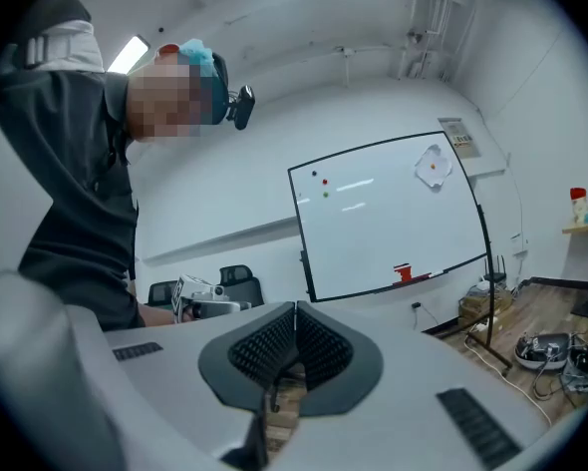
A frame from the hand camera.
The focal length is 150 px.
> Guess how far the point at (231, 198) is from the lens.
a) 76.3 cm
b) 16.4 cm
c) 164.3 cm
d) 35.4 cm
c
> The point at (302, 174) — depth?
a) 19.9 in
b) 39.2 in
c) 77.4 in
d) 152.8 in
b
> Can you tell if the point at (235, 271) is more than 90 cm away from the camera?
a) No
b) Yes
b
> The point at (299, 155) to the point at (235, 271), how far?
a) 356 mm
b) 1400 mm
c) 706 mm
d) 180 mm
b
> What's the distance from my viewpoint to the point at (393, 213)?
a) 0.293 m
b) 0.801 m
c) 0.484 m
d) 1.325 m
b
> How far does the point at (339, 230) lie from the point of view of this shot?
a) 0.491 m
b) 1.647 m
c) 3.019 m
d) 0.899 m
d
